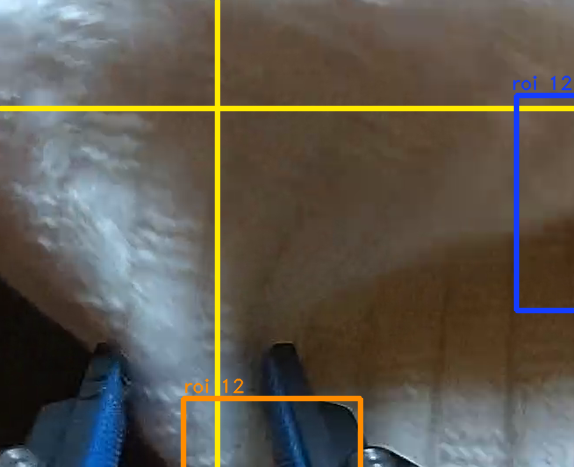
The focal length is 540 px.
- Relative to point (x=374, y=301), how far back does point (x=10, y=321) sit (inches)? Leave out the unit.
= 3.4
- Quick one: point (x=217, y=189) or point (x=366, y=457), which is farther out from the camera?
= point (x=217, y=189)
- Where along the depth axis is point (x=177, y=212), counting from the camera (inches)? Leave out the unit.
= 4.5
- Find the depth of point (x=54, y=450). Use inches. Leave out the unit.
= 2.9
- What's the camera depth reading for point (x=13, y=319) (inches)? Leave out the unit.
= 9.1
